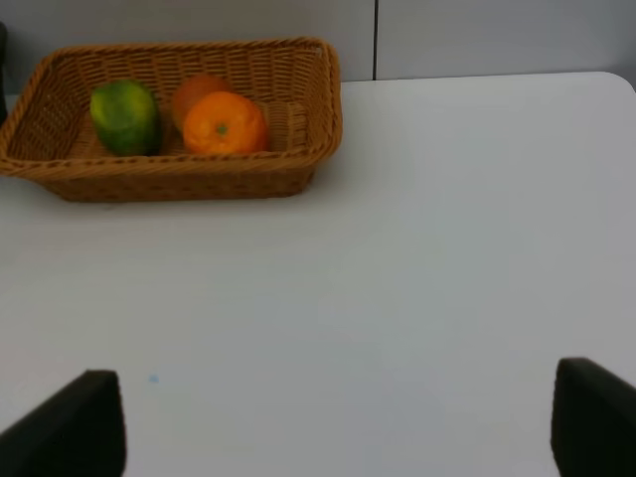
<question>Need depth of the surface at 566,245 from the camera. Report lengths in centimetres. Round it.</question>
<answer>50</answer>
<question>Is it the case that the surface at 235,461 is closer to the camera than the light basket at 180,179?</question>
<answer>yes</answer>
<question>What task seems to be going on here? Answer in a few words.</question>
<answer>Perhaps moving produce into or out of a basket</answer>
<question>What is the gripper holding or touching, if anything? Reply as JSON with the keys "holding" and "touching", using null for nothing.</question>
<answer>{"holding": null, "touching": null}</answer>
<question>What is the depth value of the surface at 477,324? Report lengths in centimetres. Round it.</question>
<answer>45</answer>
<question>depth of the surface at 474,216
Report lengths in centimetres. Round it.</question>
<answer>53</answer>
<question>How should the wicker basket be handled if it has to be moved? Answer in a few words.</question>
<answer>Keep it level so nothing rolls out</answer>
